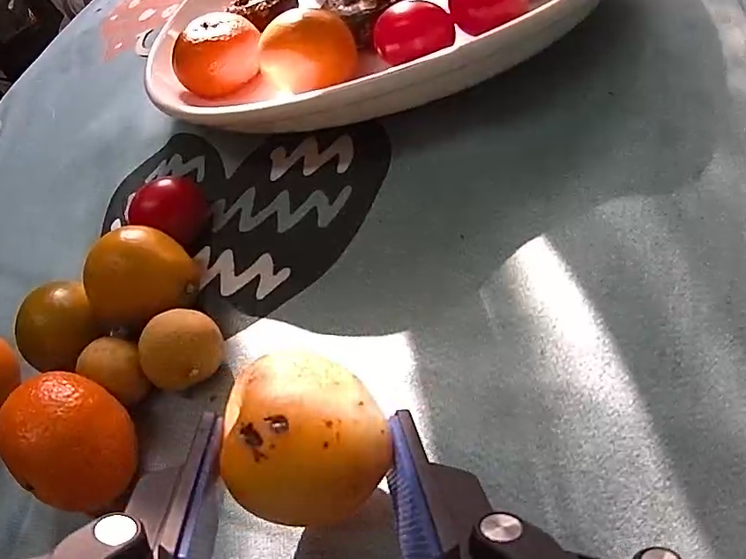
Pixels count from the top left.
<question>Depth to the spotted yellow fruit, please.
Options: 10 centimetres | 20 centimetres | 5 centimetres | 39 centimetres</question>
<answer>10 centimetres</answer>
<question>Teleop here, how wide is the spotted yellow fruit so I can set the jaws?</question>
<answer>3 centimetres</answer>
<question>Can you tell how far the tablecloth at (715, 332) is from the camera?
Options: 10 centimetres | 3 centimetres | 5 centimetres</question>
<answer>10 centimetres</answer>
